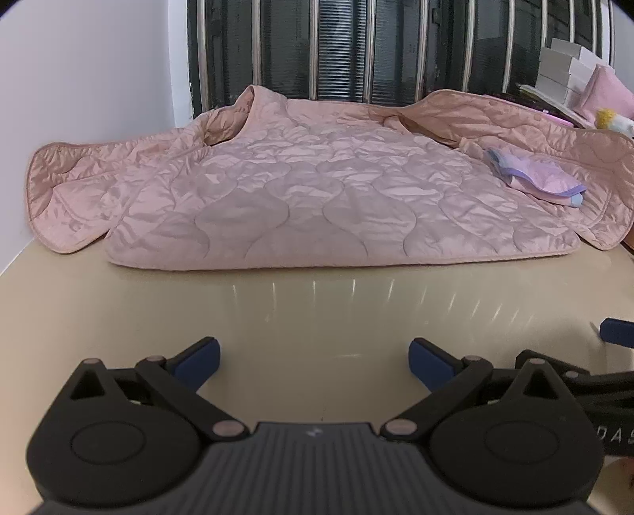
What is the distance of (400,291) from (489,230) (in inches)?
5.29

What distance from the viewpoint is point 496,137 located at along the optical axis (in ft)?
1.587

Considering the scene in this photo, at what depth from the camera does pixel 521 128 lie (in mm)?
440

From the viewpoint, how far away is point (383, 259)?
0.219 metres

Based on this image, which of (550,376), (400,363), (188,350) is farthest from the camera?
(400,363)

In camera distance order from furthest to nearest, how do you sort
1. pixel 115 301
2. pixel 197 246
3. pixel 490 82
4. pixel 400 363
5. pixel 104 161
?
pixel 490 82
pixel 104 161
pixel 197 246
pixel 115 301
pixel 400 363

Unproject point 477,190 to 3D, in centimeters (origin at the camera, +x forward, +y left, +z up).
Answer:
(33.6, -20.8, 10.3)

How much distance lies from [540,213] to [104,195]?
1.896ft

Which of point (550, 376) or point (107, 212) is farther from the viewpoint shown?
point (107, 212)

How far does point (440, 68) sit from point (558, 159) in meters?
0.458

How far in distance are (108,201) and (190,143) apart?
0.165 meters

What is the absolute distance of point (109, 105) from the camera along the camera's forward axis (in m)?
0.409

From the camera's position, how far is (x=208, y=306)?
7.31 inches

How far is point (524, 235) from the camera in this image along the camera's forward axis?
0.831ft

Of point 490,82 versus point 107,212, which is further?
point 490,82

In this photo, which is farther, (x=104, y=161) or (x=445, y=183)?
(x=104, y=161)

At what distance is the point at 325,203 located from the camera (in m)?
0.285

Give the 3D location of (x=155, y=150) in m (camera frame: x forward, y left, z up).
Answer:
(0.454, 0.295, 0.218)

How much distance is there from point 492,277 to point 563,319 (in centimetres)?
7.3

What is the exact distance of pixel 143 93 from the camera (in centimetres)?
52.1

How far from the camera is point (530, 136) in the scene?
0.431m

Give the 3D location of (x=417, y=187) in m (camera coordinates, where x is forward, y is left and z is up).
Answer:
(0.327, -0.118, 0.097)

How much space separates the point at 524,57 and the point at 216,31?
0.866m
